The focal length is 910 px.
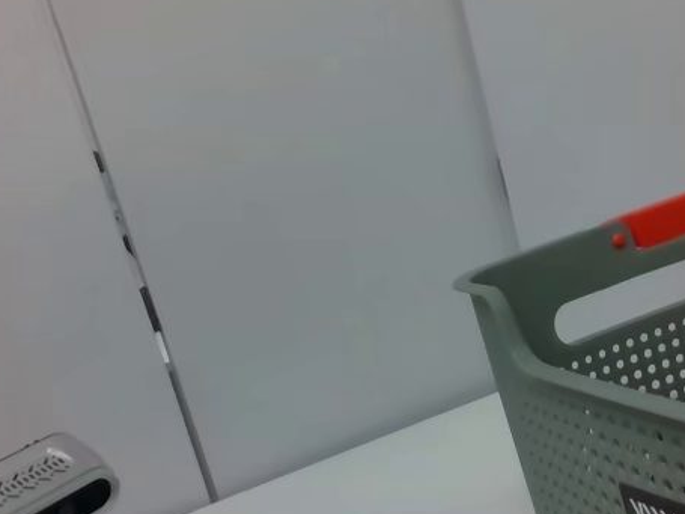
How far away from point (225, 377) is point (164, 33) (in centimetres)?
32.0

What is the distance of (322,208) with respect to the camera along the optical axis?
2.899ft

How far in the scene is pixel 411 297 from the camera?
91.8 centimetres

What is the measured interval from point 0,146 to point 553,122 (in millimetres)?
485

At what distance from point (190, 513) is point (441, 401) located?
0.905ft

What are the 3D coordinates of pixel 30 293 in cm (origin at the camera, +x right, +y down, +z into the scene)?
(-27.6, 3.2, 81.6)

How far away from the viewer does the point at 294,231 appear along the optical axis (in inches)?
34.54

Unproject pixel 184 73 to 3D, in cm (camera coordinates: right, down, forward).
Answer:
(-14.2, -16.5, 83.5)

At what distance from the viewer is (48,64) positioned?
80.3 centimetres

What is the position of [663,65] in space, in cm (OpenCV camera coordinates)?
(23.8, -14.2, 68.8)

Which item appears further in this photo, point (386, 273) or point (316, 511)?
point (386, 273)

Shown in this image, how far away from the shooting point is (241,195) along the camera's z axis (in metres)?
0.860

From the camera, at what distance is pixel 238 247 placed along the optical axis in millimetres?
863

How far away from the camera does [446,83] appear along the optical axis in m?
0.907

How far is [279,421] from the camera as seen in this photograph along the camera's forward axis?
88.9 cm

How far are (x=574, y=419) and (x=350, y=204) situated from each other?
505 mm

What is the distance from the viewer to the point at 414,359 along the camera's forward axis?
3.036ft

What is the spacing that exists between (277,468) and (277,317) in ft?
0.492

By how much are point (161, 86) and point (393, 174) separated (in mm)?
234
